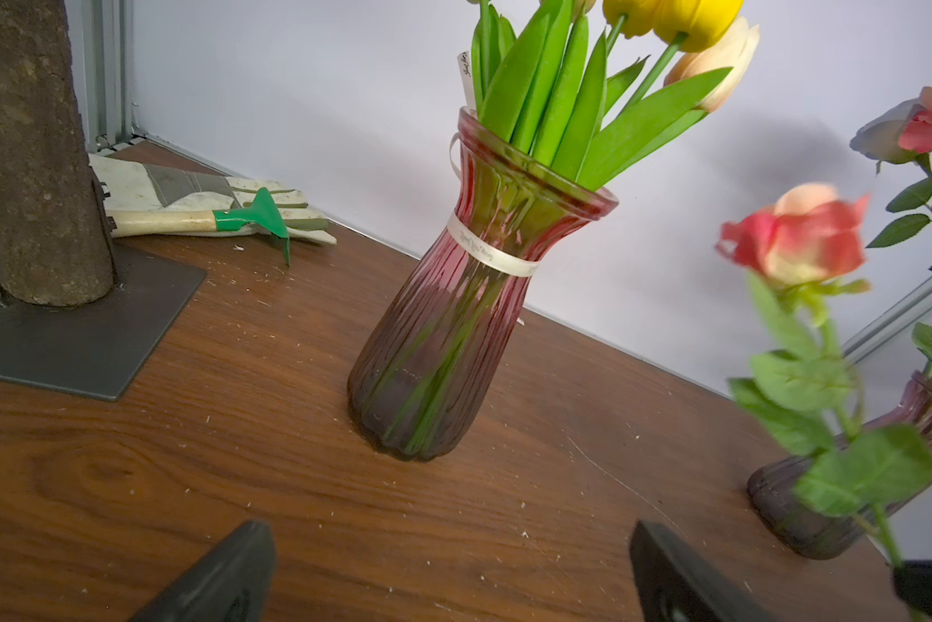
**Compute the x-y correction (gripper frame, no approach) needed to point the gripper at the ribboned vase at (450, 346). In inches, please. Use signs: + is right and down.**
(0.1, 1.5)

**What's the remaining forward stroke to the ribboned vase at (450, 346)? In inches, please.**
5.7

